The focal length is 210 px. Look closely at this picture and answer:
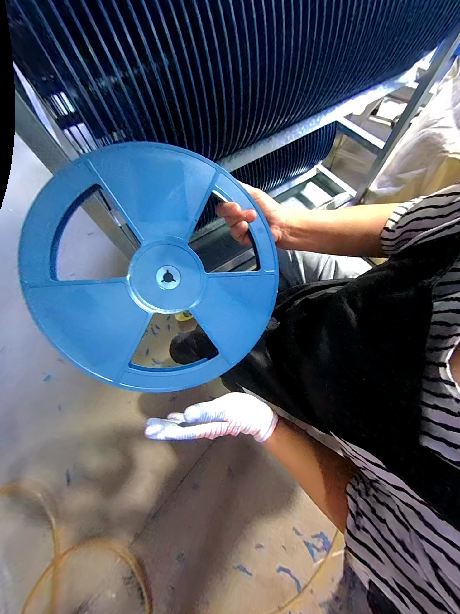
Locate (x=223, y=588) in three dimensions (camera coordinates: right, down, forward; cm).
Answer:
(-2.1, 87.9, 64.8)

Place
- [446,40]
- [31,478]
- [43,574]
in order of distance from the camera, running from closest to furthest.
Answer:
[446,40] < [43,574] < [31,478]

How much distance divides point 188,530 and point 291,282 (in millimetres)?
898

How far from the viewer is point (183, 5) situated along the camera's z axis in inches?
10.91

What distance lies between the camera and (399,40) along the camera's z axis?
494 millimetres

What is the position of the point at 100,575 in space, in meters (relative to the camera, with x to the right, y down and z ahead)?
(-0.436, 0.901, 0.697)

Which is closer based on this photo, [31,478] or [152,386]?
[152,386]

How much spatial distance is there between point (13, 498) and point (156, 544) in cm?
56.2

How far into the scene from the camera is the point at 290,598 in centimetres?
63.7

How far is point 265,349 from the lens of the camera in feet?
1.599

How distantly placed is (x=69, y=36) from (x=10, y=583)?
1403 millimetres

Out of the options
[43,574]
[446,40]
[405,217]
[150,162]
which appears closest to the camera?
[150,162]

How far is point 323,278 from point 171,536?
0.970 metres

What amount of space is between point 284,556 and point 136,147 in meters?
1.113

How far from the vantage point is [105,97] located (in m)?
0.287

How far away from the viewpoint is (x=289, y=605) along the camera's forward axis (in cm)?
63.1

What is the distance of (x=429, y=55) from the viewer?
21.26 inches

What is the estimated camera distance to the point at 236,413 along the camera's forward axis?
302mm

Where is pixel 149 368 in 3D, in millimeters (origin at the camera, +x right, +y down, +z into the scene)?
(-119, 91, 304)

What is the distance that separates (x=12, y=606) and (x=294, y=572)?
0.910 metres

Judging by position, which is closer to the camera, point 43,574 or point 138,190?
point 138,190

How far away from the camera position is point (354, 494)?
268mm

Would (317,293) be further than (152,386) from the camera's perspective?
Yes
